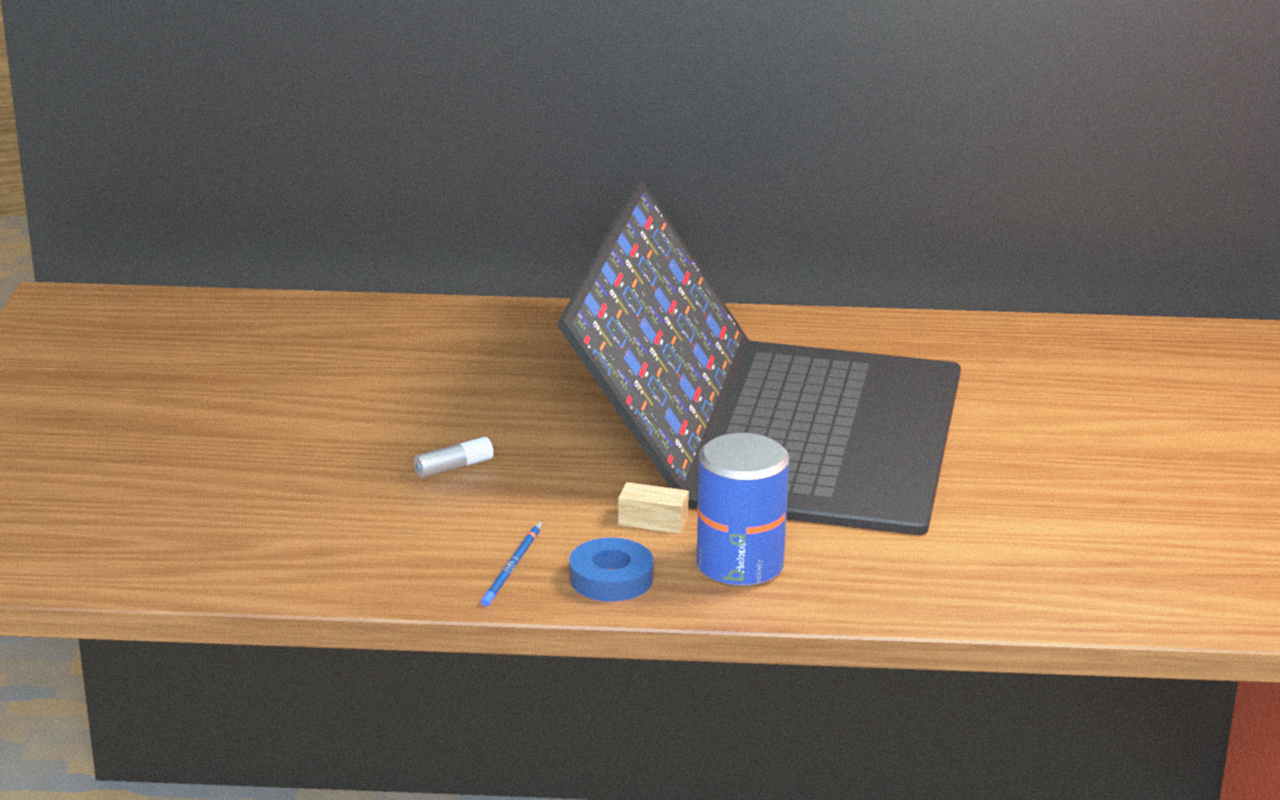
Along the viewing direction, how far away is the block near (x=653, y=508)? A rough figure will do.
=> About 7 ft.
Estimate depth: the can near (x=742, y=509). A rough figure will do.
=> About 6 ft from the camera.
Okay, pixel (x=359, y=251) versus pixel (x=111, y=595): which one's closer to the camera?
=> Pixel (x=111, y=595), by the look of it.
